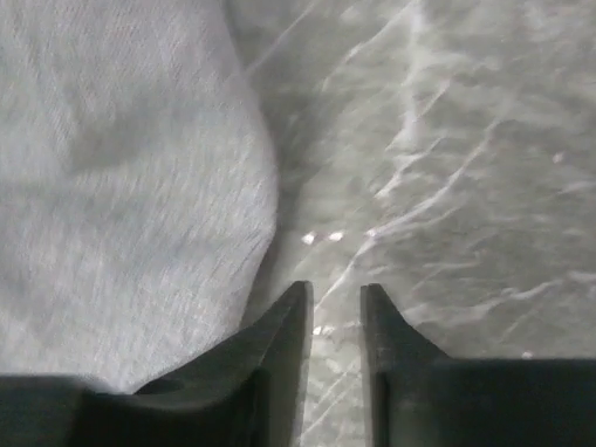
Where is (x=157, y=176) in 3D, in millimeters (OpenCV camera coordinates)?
(-52, -18, 200)

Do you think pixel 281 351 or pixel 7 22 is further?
pixel 7 22

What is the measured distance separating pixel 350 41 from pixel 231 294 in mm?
105

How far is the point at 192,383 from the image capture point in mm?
78

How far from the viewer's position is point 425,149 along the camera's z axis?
187 mm

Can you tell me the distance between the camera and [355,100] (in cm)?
19.3

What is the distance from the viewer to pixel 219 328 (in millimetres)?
193

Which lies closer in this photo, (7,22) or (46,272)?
(7,22)

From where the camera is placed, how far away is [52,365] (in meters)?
0.214

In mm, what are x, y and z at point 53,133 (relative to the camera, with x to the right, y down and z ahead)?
(-93, -34, 206)

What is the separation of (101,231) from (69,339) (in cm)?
4.6

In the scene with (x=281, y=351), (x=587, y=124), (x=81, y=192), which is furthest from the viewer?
(x=81, y=192)

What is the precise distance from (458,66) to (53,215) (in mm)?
169

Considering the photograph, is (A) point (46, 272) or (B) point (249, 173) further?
(A) point (46, 272)

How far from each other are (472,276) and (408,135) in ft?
0.192

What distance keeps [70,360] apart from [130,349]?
2.6 cm

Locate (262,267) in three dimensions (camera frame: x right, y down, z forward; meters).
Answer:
(-0.013, 0.017, 0.200)

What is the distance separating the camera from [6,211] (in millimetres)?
220

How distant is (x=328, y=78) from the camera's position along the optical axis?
195mm

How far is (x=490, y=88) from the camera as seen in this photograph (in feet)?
0.599

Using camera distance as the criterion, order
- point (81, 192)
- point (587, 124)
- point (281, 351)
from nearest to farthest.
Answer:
1. point (281, 351)
2. point (587, 124)
3. point (81, 192)

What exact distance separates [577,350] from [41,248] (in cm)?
21.3

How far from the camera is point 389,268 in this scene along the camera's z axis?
19.0 centimetres
